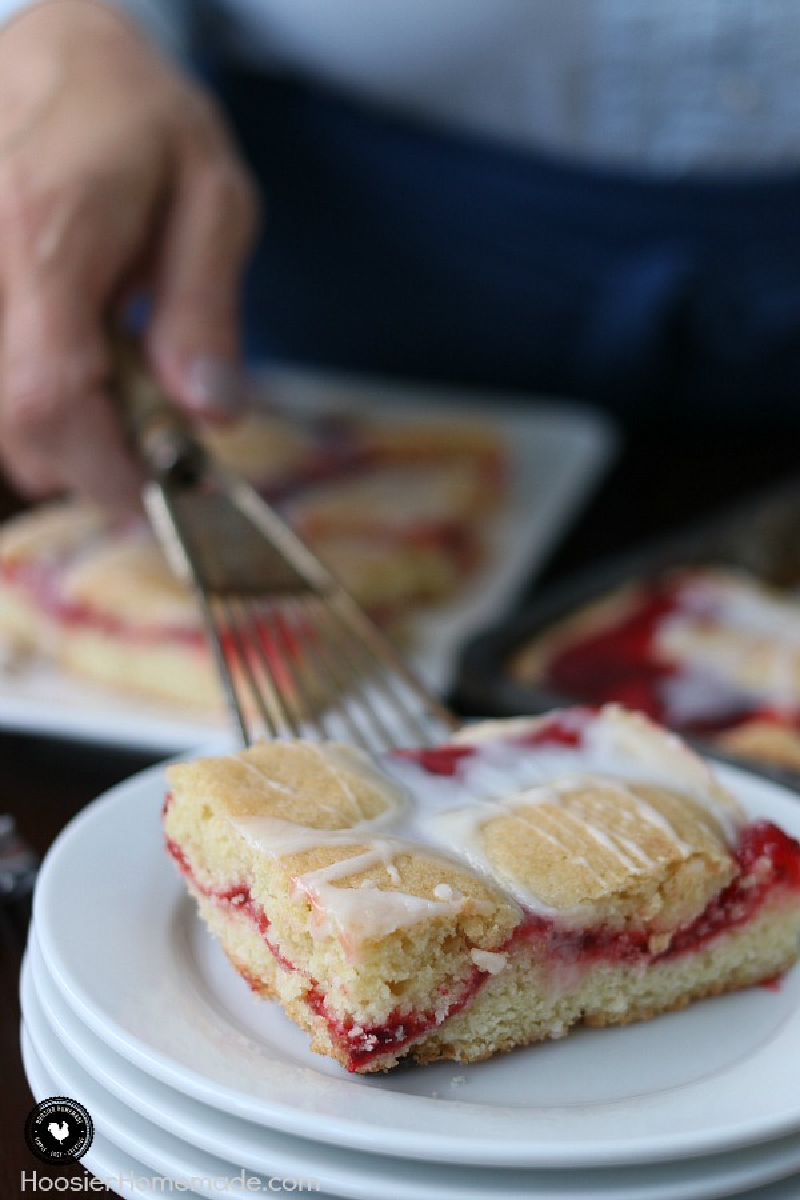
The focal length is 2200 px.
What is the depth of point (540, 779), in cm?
47.9
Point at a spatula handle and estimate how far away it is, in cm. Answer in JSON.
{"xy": [152, 416], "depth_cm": 63.6}
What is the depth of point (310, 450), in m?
0.820
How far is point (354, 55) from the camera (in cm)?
73.2
